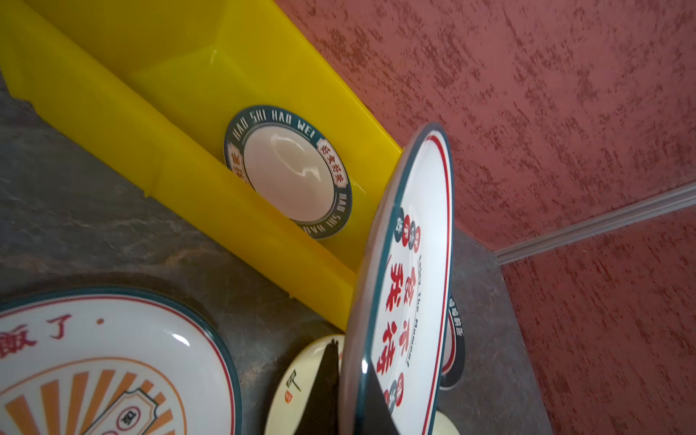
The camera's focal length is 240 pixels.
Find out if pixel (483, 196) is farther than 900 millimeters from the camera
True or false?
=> false
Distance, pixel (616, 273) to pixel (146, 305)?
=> around 93.8 centimeters
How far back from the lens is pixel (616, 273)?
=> around 61.6 centimeters
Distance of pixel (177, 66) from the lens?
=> around 27.8 centimeters
